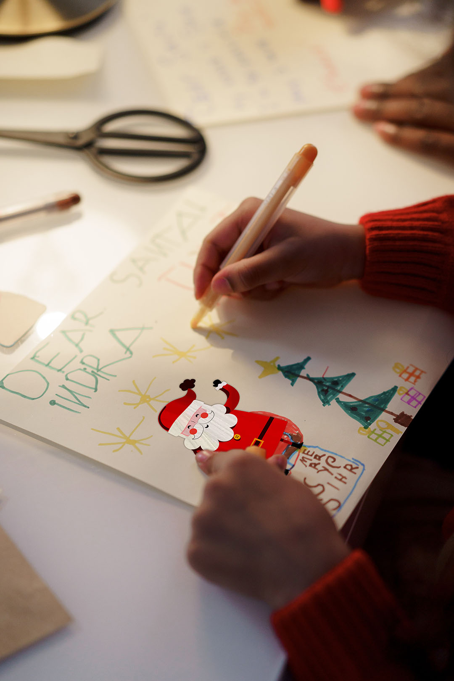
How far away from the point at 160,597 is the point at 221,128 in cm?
61

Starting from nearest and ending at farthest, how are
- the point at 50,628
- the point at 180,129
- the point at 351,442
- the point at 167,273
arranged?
the point at 50,628 < the point at 351,442 < the point at 167,273 < the point at 180,129

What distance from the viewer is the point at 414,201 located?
0.65 m

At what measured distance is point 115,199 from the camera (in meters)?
0.64

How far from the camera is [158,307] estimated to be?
0.54 meters

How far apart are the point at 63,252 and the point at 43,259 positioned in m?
0.02

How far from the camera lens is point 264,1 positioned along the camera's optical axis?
92cm

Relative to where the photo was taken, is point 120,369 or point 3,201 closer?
point 120,369

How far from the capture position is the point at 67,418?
1.44ft

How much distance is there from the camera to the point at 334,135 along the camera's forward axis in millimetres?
732

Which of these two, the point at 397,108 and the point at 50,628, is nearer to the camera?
the point at 50,628

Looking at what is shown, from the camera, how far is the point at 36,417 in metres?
0.44

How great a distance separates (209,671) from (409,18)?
3.45 ft

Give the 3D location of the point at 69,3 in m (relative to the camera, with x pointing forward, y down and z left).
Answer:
(0.82, -0.54, 0.25)

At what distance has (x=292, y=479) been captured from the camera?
1.29ft

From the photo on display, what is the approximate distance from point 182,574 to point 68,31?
2.80 feet

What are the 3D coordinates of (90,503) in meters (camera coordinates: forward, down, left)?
(0.39, 0.13, 0.11)

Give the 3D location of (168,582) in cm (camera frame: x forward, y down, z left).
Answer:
(36, 17, 4)

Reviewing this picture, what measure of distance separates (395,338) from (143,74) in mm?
581

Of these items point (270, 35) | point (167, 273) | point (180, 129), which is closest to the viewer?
point (167, 273)

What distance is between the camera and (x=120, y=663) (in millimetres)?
325

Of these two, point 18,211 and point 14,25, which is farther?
point 14,25

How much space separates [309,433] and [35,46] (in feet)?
2.34
